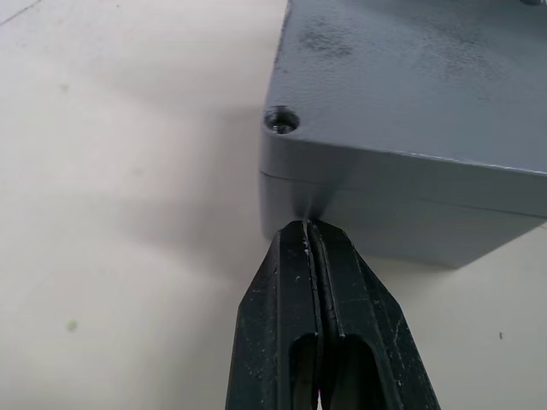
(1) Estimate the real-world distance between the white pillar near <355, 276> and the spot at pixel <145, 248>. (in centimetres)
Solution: I'd need a view that shows the white pillar, and this one doesn't.
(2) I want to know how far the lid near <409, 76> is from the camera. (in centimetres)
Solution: Along the camera's viewing axis, the lid near <409, 76> is 7.9 centimetres out.
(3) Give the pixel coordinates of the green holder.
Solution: There isn't a green holder in this view.
